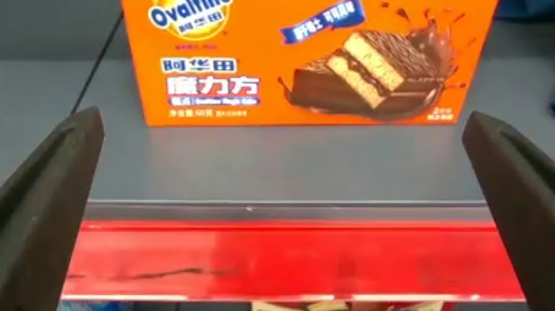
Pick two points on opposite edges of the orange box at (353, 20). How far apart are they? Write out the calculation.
True size ≈ 18.4 cm
Opposite edges: (126, 22), (491, 19)
Size in the image = √((491 − 126)² + (22 − 19)²) = 365 px
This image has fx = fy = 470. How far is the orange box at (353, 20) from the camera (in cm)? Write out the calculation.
Distance = focal length × true size ÷ size in the image = 470 × 18.4 ÷ 365 = 23.7 cm
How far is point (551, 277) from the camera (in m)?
0.088
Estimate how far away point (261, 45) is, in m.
0.246
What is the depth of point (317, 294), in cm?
23.7
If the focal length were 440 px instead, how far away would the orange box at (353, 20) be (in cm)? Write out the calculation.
Distance = focal length × true size ÷ size in the image = 440 × 18.4 ÷ 365 = 22.2 cm
